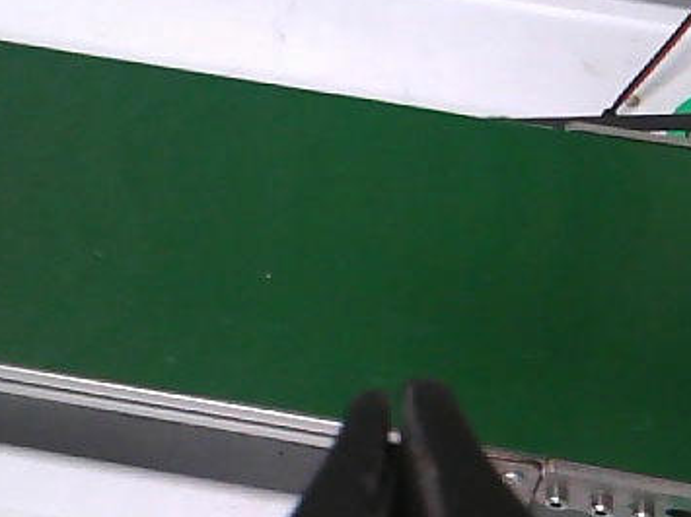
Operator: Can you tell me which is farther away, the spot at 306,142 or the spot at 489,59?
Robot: the spot at 489,59
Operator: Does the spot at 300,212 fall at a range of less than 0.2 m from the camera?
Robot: nope
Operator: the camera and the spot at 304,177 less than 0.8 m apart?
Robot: yep
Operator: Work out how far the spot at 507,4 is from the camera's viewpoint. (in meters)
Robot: 0.541 m
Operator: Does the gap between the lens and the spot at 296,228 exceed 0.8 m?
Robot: nope
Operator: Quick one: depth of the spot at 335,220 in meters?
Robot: 0.369 m
